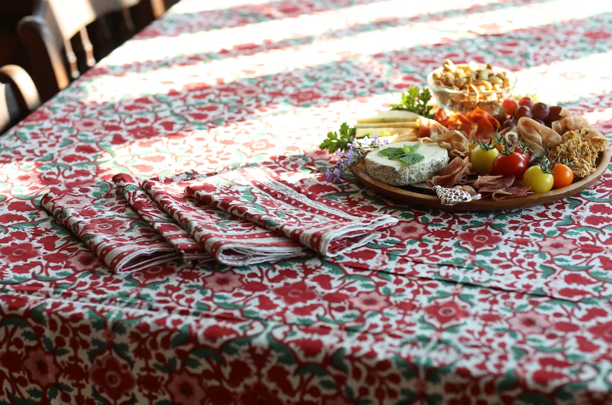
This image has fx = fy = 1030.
[INFO] greater camera distance (the folded cloth napkin at (x=289, y=208), the spot at pixel (x=156, y=106)): The spot at pixel (x=156, y=106).
[INFO] the spot at pixel (x=481, y=82) depth (from camera): 4.9 ft.
[INFO] proximity winner the herb-crusted cheese at (x=404, y=170) vs the spot at pixel (x=378, y=347): The spot at pixel (x=378, y=347).
[INFO] depth order the spot at pixel (x=163, y=280) vs the glass bowl at (x=471, y=96) - farther: The glass bowl at (x=471, y=96).
[INFO] straight-line distance the herb-crusted cheese at (x=404, y=170) to the glass bowl at (x=471, y=96): 0.7 ft.
